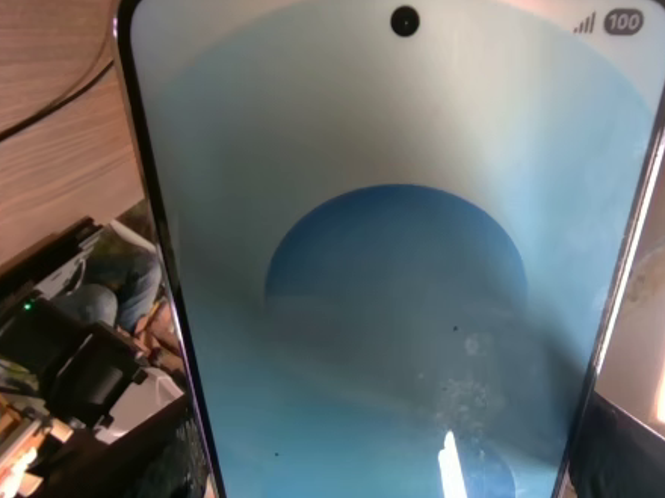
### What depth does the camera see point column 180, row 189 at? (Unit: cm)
7.6 cm

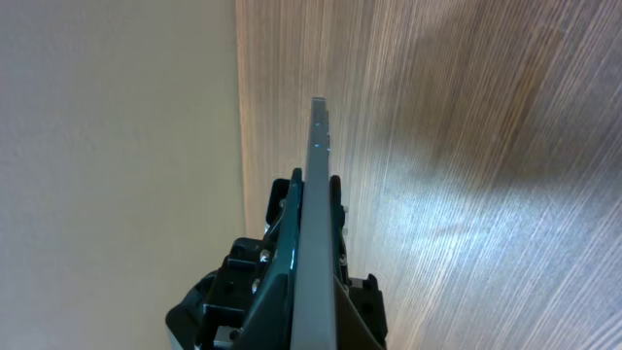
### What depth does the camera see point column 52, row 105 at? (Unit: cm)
34.9 cm

